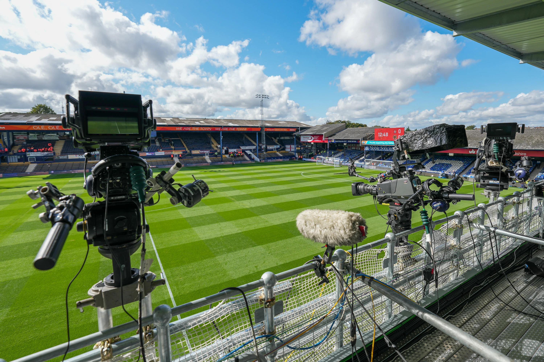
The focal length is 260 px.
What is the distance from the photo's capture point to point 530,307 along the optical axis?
3.56 metres

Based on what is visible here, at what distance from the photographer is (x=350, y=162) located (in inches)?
250

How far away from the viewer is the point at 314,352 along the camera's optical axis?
9.42 ft

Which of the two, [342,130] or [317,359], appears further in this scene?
[342,130]

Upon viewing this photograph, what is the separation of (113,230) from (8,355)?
5.01 metres

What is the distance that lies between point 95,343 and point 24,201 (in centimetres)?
1982

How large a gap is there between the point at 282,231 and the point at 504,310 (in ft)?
25.2

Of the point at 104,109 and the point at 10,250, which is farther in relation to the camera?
the point at 10,250

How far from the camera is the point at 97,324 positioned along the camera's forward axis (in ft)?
18.7

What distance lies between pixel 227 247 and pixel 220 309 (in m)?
6.96

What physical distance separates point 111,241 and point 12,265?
30.0 ft

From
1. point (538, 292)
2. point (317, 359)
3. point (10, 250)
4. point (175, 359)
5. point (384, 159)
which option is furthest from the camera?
point (384, 159)

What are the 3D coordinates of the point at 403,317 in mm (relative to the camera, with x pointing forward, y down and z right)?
(3086, 1641, 1572)

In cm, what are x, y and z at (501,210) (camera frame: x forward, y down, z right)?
(521, 61, 463)

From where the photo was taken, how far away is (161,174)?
83.5 inches

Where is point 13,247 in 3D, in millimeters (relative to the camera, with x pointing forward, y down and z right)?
(9305, 2410, -9336)

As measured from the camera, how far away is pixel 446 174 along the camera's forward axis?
5.04 metres

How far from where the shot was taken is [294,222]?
1195cm

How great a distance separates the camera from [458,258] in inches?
165

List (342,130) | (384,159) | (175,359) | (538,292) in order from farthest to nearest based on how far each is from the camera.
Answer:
(342,130) → (384,159) → (538,292) → (175,359)

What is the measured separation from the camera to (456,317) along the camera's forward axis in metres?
3.34

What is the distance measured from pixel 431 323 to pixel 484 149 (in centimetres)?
677

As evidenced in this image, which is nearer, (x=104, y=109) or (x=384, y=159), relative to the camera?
(x=104, y=109)
